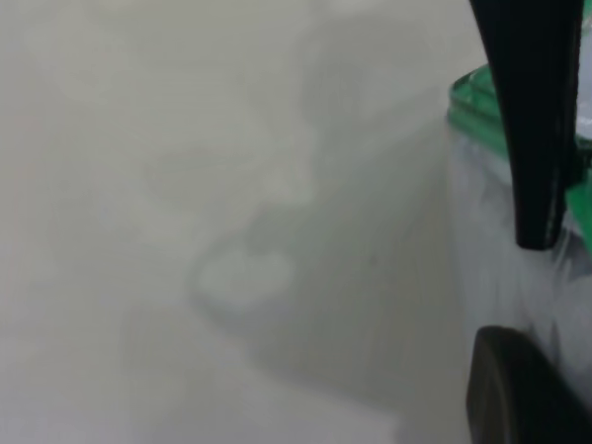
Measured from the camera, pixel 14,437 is 10.9 in away.
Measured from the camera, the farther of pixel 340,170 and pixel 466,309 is pixel 340,170.
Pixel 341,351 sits 10.9 in from the camera.
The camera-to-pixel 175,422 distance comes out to 10.6 in.
